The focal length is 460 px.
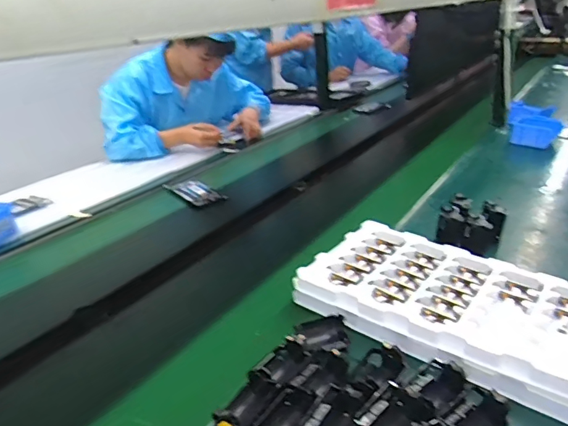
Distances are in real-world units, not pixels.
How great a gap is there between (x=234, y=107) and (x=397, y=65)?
128.1cm

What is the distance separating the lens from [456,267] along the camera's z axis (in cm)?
72.6

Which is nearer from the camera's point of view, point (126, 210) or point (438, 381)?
point (438, 381)

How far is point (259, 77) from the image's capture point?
2192mm

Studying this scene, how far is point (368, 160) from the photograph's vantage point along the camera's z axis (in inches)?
80.85

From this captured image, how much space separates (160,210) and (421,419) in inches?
31.48

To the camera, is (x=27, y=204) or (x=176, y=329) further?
(x=27, y=204)

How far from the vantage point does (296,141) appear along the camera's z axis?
1877 millimetres

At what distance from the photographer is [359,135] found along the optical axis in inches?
80.05

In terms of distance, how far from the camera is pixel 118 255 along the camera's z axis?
106.4 centimetres

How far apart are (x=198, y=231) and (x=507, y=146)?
91.1 cm

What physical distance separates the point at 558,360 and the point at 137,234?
0.872 meters

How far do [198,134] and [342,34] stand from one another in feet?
4.644

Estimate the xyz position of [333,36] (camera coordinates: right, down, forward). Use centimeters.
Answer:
(27.1, -95.3, 248.6)

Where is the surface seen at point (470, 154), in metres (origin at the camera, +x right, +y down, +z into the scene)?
(0.559, -0.177, 1.340)

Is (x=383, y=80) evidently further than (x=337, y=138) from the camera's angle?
Yes

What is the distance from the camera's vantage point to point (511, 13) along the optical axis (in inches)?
55.13

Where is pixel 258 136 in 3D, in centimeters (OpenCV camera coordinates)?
(-8.3, -25.7, 156.3)

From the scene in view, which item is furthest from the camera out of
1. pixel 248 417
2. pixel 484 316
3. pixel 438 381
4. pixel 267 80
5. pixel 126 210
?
pixel 267 80

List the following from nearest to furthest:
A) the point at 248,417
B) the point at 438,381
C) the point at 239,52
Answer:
1. the point at 248,417
2. the point at 438,381
3. the point at 239,52

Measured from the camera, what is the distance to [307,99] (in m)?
1.931

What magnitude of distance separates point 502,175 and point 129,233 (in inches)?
40.47

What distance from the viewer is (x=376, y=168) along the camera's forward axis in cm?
203.9
